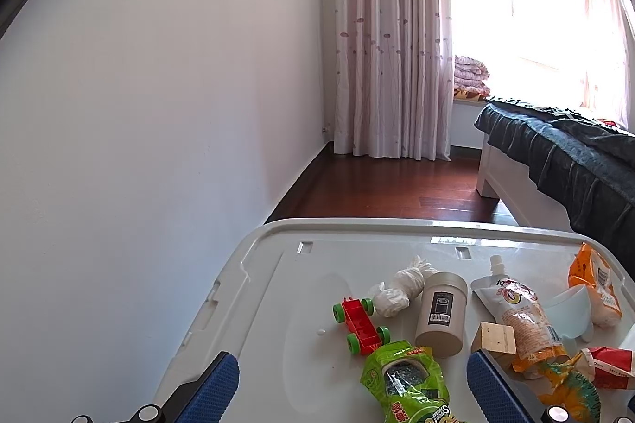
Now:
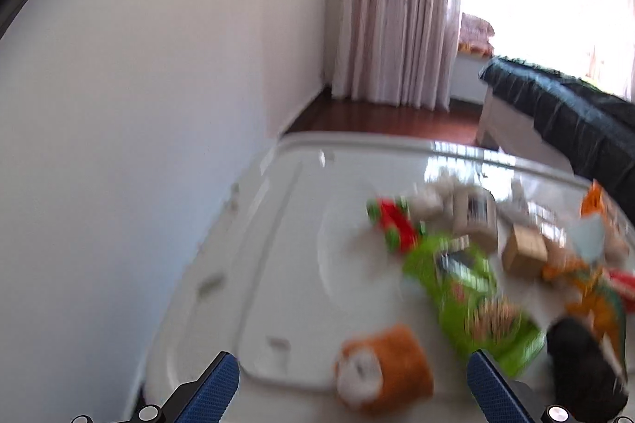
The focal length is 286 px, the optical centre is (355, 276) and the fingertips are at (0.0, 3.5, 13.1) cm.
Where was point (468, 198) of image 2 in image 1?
[434, 295]
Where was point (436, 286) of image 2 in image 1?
[384, 400]
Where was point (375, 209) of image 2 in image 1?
[341, 311]
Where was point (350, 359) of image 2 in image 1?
out of view
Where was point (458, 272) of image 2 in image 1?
[405, 388]
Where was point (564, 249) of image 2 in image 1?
[538, 336]
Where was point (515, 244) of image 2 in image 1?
[480, 342]
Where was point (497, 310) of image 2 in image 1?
out of view
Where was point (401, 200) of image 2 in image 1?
[366, 300]
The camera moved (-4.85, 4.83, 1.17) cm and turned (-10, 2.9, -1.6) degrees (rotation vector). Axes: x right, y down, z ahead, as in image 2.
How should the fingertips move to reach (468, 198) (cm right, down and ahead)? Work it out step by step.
Same point in image 1: (434, 295)
Lens distortion: too large to triangulate
Estimated depth ≈ 25.7 cm
Right of the camera ≈ 11.1 cm
Down from the camera ≈ -7.7 cm
From the fingertips = (right, down, depth) - fingertips = (11.1, -7.7, 25.7) - (0.0, 3.5, 13.1) = (11.1, -11.2, 12.6) cm
Between the fingers? no
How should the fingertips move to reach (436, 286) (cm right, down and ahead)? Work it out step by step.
Same point in image 1: (384, 400)
Lens distortion: small
Without the rotation = (384, 400) rotated by (10, -2.9, 1.6) degrees = (366, 345)
Disparity in x = 366 - 436 = -70 px
Pixels from centre = 366 - 355 = 11 px
Depth = (focal length * move right - pixels from centre * move ahead) / disparity = (286 * (-4.85) - 11 * 1.17) / (-70) = (-1387.1 - 12.87) / (-70) = -1399.97 / (-70) = 20.0 cm
Right of the camera ≈ 5.9 cm
Down from the camera ≈ 0.7 cm
From the fingertips = (right, down, depth) - fingertips = (5.9, 0.7, 20.0) - (0.0, 3.5, 13.1) = (5.9, -2.8, 6.9) cm
Between the fingers? no
